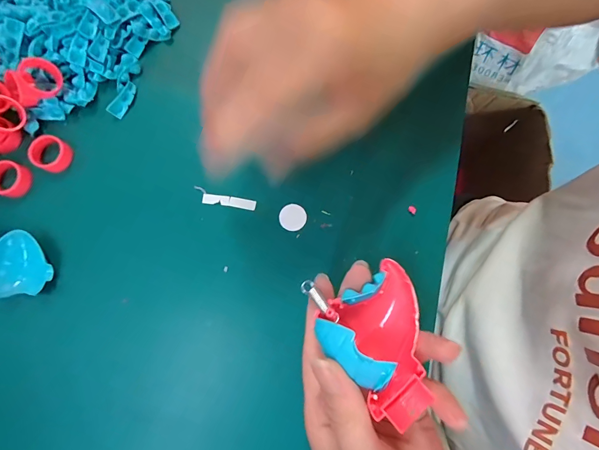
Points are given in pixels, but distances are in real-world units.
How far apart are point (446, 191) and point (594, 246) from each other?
9.4 cm

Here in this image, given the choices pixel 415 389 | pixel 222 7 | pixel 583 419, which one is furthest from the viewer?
pixel 222 7

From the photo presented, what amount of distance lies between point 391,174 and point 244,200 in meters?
0.114

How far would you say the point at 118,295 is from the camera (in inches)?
18.61

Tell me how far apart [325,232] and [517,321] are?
6.64 inches

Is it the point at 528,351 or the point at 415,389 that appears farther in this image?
the point at 528,351

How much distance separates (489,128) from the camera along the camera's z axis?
0.860m

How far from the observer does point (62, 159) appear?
0.837ft

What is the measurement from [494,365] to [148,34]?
37.9cm

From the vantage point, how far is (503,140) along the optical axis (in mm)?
788

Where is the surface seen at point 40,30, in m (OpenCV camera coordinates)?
(-0.192, -0.144, 0.250)

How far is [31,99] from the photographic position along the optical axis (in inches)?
9.82

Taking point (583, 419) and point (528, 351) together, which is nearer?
point (583, 419)

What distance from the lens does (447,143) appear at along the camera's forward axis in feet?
0.851

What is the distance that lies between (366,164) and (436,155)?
0.054m

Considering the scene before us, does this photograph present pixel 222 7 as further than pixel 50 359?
No

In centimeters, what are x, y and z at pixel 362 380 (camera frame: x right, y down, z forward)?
(3.0, 7.3, 15.8)

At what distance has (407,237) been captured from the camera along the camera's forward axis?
25.1 cm

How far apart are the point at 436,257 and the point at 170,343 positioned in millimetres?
466

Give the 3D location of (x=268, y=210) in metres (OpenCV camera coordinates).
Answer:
(-0.024, -0.011, 0.255)

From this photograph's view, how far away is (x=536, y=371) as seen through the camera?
238 millimetres

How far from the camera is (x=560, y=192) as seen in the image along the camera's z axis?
28.7 centimetres

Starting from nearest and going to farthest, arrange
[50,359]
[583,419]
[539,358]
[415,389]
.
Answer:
[415,389]
[583,419]
[539,358]
[50,359]
